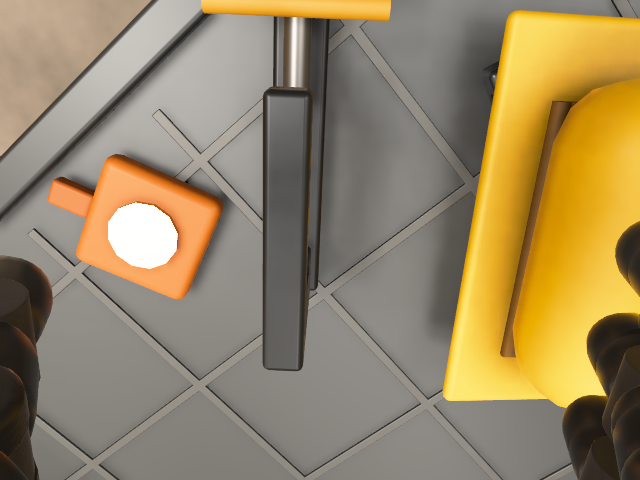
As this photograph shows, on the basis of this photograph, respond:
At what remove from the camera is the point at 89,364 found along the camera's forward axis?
45.9cm

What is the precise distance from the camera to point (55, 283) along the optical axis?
42.7 cm

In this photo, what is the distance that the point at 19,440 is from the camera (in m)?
0.094

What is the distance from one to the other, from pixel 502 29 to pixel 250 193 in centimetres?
21.0

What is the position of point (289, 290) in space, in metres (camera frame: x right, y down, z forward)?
(-0.017, 0.028, 0.286)

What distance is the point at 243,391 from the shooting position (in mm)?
466

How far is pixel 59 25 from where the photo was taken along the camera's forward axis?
1.106 meters

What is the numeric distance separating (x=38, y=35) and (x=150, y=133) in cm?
94.1

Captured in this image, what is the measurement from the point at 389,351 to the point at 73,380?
0.918ft

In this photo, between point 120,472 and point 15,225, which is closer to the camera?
point 15,225

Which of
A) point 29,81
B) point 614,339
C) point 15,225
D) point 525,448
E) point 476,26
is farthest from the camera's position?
point 29,81

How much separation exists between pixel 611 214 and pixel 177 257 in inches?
11.36

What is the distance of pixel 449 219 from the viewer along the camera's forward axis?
402mm

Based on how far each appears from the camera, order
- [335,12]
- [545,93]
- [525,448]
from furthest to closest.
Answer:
[525,448], [545,93], [335,12]

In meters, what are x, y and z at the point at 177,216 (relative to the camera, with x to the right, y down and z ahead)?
(-0.104, -0.017, 0.383)

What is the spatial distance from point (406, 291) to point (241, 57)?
0.715ft

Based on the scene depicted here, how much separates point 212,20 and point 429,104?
0.159 meters

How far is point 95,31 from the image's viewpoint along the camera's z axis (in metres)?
1.108

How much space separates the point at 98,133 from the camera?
384 millimetres

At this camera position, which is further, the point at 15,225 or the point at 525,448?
the point at 525,448

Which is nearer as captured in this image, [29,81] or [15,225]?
[15,225]

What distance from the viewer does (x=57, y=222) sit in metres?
0.410

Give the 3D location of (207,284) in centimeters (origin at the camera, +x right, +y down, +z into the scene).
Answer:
(-9.2, 3.6, 42.7)
